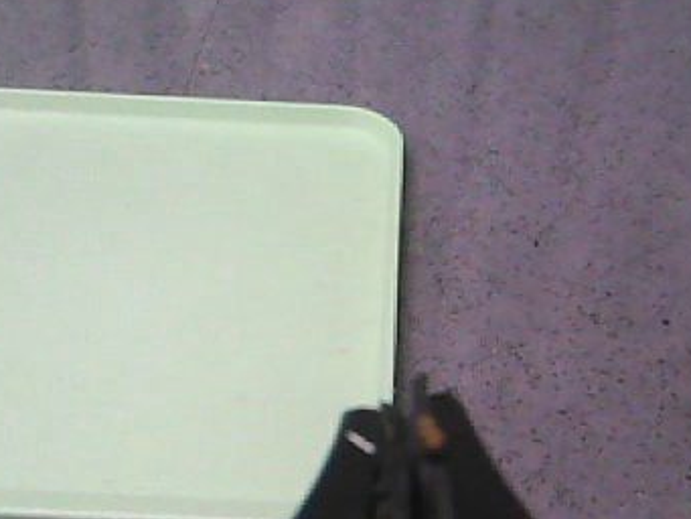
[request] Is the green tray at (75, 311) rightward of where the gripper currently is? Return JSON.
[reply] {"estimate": false}
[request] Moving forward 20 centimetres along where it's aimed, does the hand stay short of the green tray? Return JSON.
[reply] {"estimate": true}
